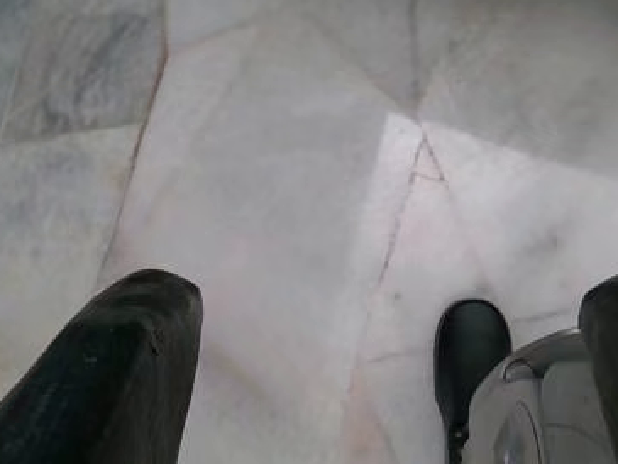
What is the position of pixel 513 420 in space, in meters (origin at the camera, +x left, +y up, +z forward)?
(-0.090, -0.083, 0.294)

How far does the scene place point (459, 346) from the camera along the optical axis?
0.59 meters

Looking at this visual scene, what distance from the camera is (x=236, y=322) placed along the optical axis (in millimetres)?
652

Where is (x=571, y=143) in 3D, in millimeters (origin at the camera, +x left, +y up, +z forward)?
(-240, 81, 617)

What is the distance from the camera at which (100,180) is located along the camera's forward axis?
67.9cm

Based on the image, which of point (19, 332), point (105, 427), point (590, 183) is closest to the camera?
point (105, 427)

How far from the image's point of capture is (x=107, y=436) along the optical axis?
6.5cm

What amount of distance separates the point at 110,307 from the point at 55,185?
644 millimetres

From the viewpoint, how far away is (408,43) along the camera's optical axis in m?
0.64

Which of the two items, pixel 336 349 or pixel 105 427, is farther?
pixel 336 349

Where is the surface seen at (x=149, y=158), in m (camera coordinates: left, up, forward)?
(0.151, 0.070, 0.673)

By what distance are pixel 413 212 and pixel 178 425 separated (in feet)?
1.82

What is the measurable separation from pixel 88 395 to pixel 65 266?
0.65 metres

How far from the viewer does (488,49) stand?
2.077 feet

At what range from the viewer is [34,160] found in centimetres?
69.0

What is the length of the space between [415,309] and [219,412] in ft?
0.69

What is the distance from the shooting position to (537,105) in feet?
2.05

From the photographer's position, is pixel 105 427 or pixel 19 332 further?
pixel 19 332

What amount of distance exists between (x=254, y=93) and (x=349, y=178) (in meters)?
0.12

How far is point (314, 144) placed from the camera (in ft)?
2.13

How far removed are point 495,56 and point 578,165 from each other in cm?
12.5

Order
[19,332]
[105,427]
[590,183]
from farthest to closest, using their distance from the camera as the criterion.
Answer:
[19,332], [590,183], [105,427]

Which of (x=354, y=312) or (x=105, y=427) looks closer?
(x=105, y=427)
